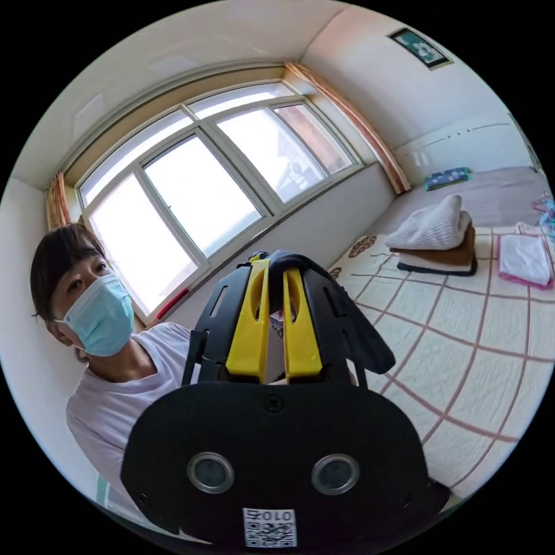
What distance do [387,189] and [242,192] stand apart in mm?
1514

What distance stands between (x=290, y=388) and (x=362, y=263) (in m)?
1.075

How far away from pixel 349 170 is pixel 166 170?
168.7cm

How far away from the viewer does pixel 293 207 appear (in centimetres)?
116.9

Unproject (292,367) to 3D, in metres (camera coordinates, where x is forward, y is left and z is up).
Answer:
(0.061, -0.006, -0.034)

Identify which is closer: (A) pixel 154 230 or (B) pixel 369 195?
(A) pixel 154 230

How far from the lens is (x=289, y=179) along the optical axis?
1.241 meters

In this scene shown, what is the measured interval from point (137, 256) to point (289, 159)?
1511 millimetres

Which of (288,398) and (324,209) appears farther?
(324,209)

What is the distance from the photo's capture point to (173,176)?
3.073 ft

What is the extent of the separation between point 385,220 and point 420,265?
893 mm

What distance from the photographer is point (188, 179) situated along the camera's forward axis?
984 mm

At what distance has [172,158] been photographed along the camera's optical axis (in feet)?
2.951

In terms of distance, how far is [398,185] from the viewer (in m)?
1.273

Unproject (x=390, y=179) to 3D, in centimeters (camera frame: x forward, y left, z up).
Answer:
(129.0, -121.9, 113.4)

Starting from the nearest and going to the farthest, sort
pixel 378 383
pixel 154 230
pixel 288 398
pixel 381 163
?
1. pixel 288 398
2. pixel 378 383
3. pixel 154 230
4. pixel 381 163

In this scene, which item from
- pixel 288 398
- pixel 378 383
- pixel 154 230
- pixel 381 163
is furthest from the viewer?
pixel 381 163

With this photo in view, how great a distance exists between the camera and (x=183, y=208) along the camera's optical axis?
1.012 m

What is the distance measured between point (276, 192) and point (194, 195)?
25.44 inches

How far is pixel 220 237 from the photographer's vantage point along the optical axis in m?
1.135

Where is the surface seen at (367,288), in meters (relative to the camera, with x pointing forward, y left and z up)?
(0.758, -0.459, -0.020)

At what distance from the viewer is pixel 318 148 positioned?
133.6 cm
